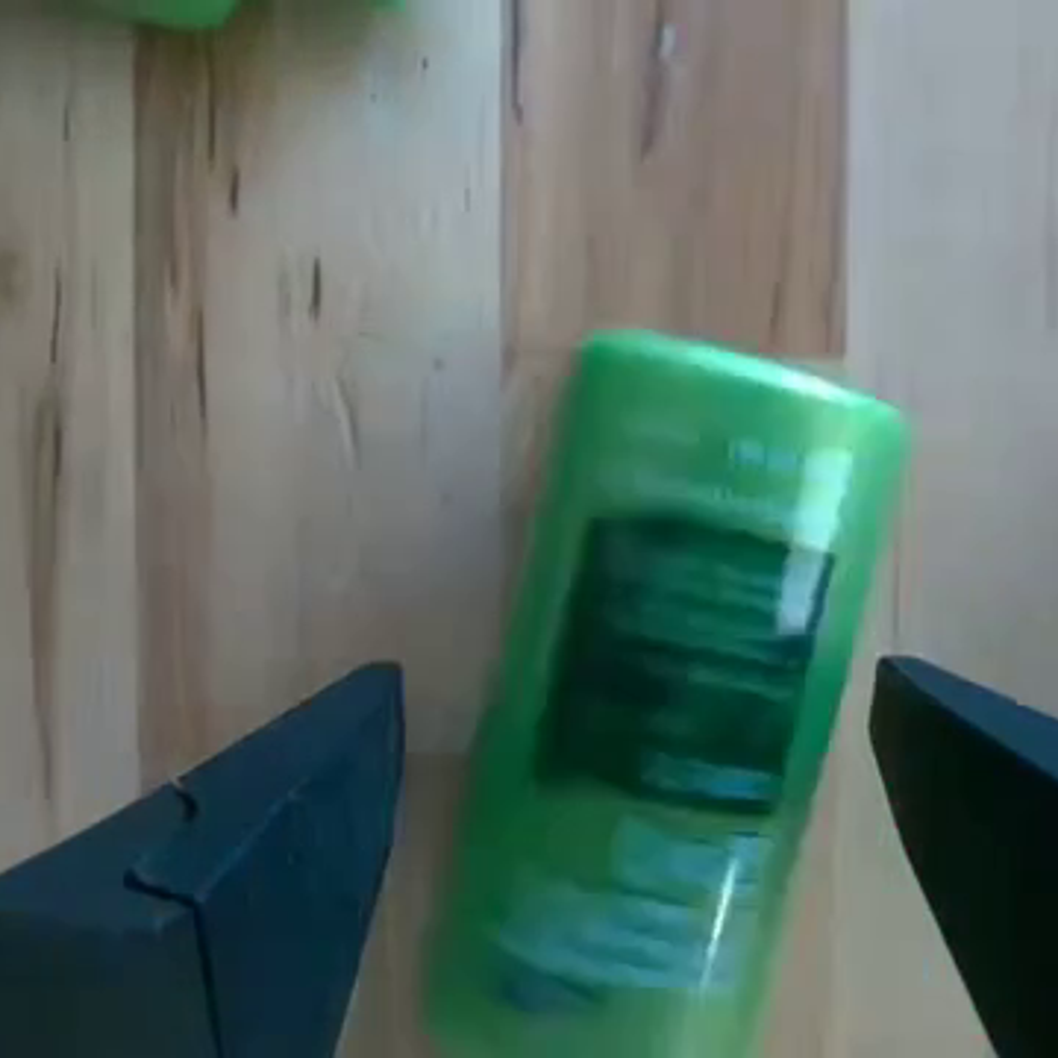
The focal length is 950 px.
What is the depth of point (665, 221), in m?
0.118
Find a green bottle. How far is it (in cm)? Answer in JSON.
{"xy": [727, 468], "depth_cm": 9.5}
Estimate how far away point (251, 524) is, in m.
0.115
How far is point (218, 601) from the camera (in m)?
0.114
